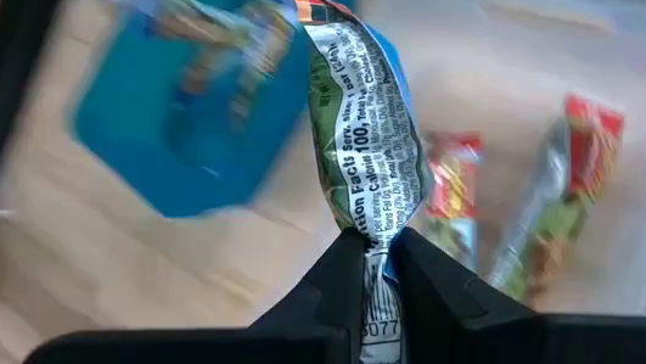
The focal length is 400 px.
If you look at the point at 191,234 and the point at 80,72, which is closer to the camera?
the point at 191,234

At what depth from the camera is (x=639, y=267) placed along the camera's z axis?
192mm

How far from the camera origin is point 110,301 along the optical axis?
0.334 metres

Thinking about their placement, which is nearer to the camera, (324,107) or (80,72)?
(324,107)

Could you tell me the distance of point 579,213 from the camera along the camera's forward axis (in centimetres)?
18.3

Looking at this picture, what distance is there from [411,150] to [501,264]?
0.125 meters

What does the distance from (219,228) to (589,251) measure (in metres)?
0.237

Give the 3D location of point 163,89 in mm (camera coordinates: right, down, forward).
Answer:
(-118, -69, 295)

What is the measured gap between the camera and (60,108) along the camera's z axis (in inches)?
14.93

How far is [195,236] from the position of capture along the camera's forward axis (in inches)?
12.00

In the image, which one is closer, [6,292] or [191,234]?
[191,234]

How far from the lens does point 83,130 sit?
10.60 inches

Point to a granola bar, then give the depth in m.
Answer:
[361,126], 0.095 m

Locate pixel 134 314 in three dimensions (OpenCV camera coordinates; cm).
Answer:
(-15.1, 10.7, 32.3)

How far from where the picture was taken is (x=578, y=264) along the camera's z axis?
0.666 ft

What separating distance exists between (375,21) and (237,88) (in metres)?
0.102

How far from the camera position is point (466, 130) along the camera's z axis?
23.0cm

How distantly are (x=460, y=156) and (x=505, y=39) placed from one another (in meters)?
0.082
